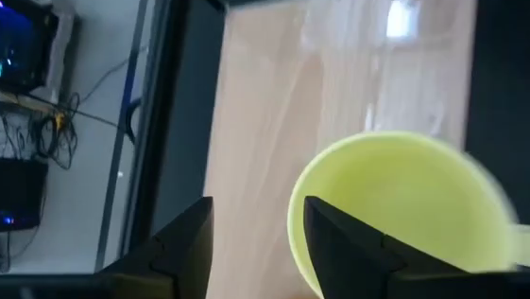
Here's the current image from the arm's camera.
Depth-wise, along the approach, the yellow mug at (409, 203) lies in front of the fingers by 9.2 centimetres.
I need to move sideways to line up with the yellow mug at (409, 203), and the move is 11.3 centimetres to the right.
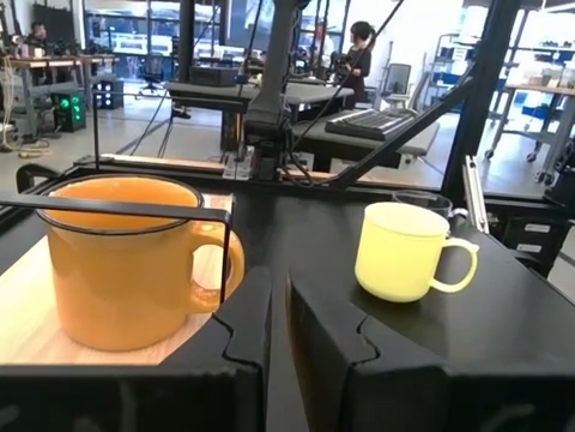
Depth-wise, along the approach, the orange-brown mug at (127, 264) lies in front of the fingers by 12.0 centimetres.
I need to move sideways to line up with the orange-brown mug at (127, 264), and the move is 8.3 centimetres to the left.
